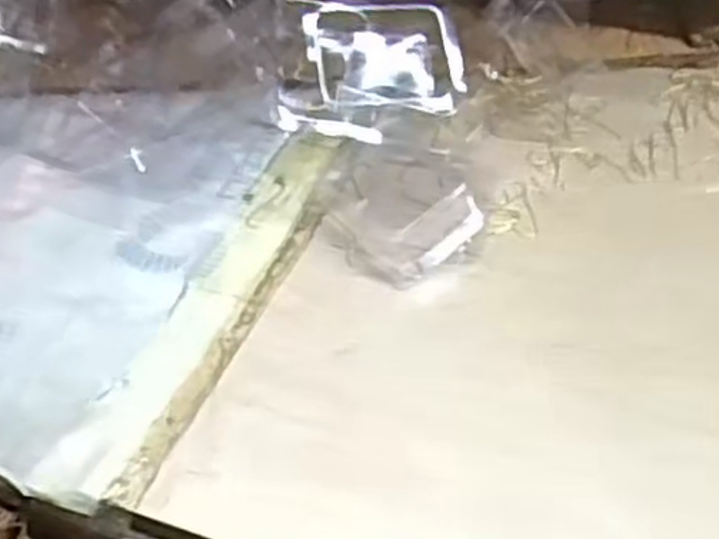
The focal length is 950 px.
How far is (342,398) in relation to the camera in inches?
17.16

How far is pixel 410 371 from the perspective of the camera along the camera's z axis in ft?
1.461

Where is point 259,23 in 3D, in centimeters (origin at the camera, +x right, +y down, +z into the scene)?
(-6.0, -14.7, 57.6)

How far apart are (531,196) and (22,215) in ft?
0.924

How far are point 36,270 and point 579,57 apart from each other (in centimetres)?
37.4

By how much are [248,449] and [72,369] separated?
9.5 cm

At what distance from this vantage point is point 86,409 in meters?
0.426

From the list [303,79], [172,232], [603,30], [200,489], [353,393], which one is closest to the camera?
[200,489]

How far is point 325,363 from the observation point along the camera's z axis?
44.6 centimetres

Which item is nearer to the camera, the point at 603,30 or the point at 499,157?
the point at 499,157

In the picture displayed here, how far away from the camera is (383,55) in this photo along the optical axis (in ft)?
1.895

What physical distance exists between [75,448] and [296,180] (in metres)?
0.208

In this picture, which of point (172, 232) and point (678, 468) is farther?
point (172, 232)

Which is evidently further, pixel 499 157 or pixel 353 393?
pixel 499 157

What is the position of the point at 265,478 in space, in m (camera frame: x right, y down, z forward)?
(-0.041, 0.090, 0.406)

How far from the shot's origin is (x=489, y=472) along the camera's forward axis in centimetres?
41.8

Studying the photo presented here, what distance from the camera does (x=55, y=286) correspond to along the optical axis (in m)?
0.478

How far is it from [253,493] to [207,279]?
0.130m

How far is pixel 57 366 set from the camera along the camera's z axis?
44.1 centimetres

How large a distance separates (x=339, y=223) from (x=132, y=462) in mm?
180

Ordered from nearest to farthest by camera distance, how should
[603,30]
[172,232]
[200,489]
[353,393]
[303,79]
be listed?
1. [200,489]
2. [353,393]
3. [172,232]
4. [303,79]
5. [603,30]

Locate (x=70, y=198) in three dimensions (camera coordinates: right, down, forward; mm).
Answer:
(-161, -40, 530)

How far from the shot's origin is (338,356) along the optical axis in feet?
1.474
